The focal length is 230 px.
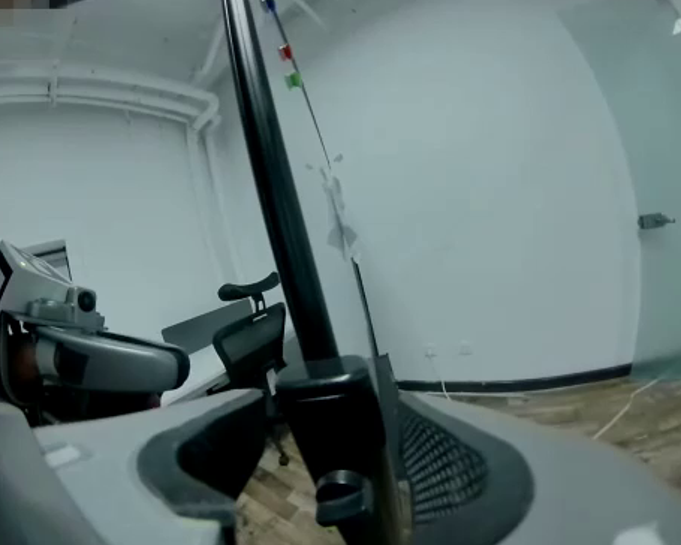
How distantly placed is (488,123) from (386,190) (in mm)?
745

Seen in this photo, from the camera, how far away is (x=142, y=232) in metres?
1.433

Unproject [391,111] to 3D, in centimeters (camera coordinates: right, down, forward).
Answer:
(34.1, -105.0, 129.3)

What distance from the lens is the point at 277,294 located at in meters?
1.985

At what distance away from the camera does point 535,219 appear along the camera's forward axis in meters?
1.048

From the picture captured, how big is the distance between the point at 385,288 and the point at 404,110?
1.186 meters

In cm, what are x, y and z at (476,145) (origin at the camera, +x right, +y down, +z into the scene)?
(79.3, -73.3, 111.7)

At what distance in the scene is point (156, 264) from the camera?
149.6 centimetres

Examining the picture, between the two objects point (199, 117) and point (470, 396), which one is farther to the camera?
point (199, 117)

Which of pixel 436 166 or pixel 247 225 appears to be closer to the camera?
pixel 436 166

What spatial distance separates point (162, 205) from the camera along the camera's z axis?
159.0cm

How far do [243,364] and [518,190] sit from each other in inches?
72.67

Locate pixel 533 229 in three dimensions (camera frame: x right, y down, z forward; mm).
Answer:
(1094, -247, 1063)

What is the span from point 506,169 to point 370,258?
1.007m

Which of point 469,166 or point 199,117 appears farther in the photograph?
point 199,117

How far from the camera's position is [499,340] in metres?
1.244

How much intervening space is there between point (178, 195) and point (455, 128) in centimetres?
223.2

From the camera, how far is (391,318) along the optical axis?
1.564 m

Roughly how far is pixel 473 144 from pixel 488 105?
0.874 ft

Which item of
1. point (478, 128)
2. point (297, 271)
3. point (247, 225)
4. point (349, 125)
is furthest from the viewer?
point (247, 225)

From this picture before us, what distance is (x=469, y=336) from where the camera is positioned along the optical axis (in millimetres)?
1332

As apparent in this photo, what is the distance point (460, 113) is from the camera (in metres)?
1.111

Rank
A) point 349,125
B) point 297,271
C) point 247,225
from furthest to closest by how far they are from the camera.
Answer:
point 247,225 → point 349,125 → point 297,271
